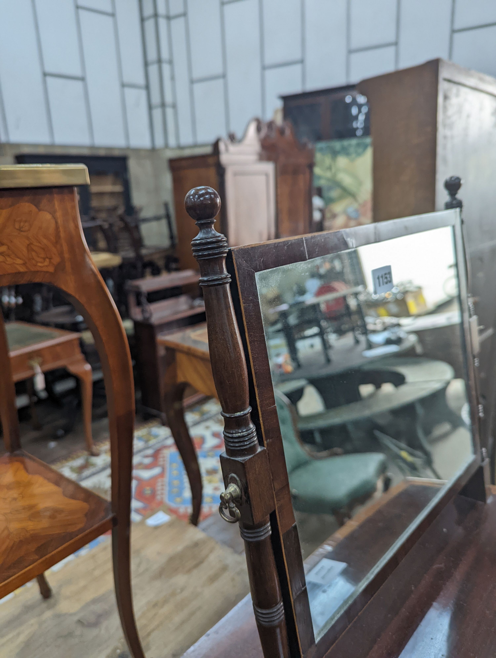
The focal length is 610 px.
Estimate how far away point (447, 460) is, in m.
1.576
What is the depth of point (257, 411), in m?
1.053
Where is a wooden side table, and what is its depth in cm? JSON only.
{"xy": [174, 388], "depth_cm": 217.3}
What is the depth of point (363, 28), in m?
5.148
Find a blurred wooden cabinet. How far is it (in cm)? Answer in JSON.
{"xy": [232, 189], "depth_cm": 388.1}
